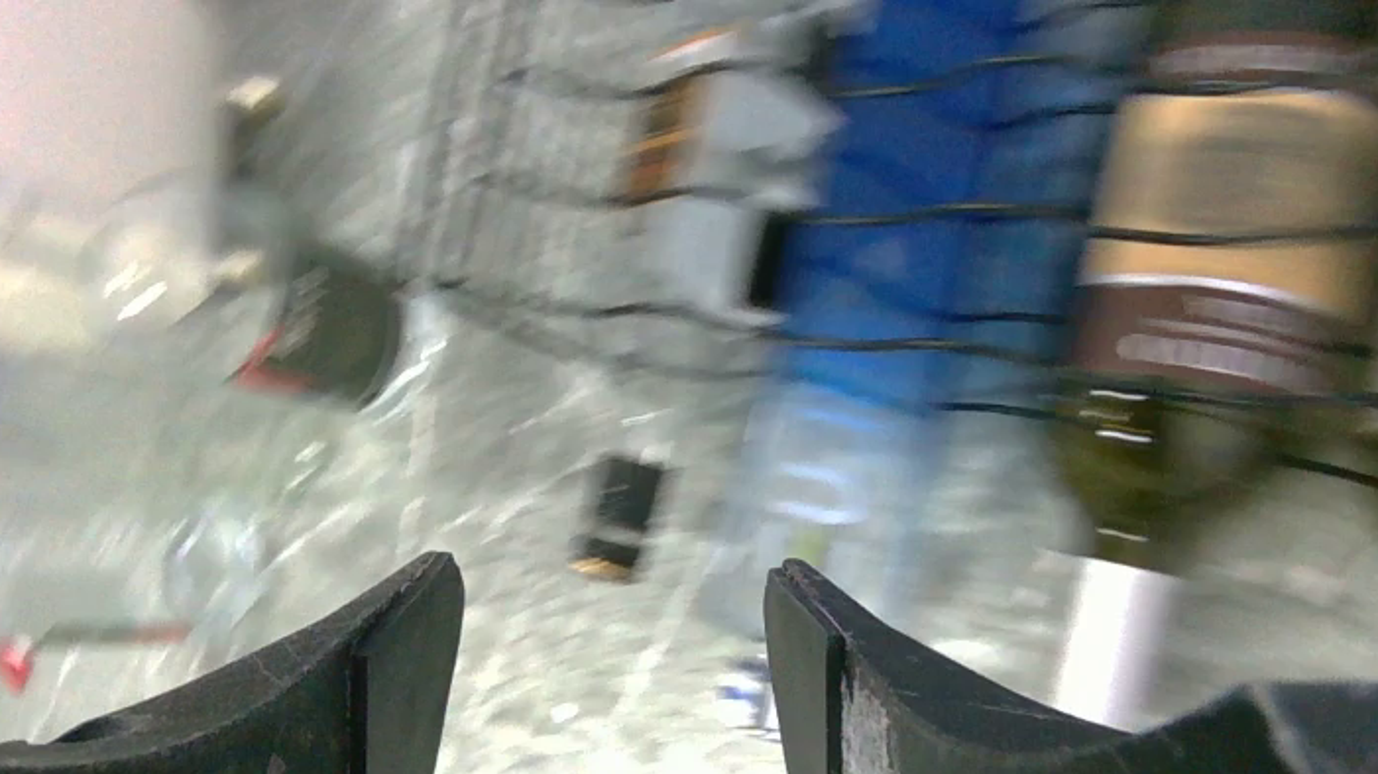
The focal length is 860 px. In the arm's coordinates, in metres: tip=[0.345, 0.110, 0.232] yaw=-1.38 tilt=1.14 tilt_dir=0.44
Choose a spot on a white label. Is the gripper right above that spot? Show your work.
White label: pixel (1119, 609)
Where the gripper would land: (900, 613)
Error right in the picture ≈ 0.077 m
Error up in the picture ≈ -0.003 m
Picture right, in the arm's axes = (cos(yaw), sin(yaw)) = (cos(-1.38), sin(-1.38)) = (0.190, -0.982)
Picture up, in the arm's axes = (-sin(yaw), cos(yaw)) = (0.982, 0.190)
Move = error right × picture right + error up × picture up = 0.077 × (0.190, -0.982) + (-0.003) × (0.982, 0.190) = (0.012, -0.076) m
Target = tip + move = (0.345, 0.110) + (0.012, -0.076) = (0.357, 0.034) m
Length of the move = √(0.012² + (-0.076)²) = 0.077 m
Lined up (within 0.02 m)? 0.077 ≥ 0.02, so no
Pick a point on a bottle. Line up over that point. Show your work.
Bottle: pixel (1217, 319)
Where the gripper would land: (900, 613)
Error right in the picture ≈ 0.109 m
Error up in the picture ≈ 0.074 m
Picture right, in the arm's axes = (cos(yaw), sin(yaw)) = (cos(-1.38), sin(-1.38)) = (0.190, -0.982)
Picture up, in the arm's axes = (-sin(yaw), cos(yaw)) = (0.982, 0.190)
Move = error right × picture right + error up × picture up = 0.109 × (0.190, -0.982) + 0.074 × (0.982, 0.190) = (0.093, -0.093) m
Target = tip + move = (0.345, 0.110) + (0.093, -0.093) = (0.438, 0.017) m
Length of the move = √(0.093² + (-0.093)²) = 0.132 m
Lined up before moving (within 0.02 m)? 0.132 ≥ 0.02, so no
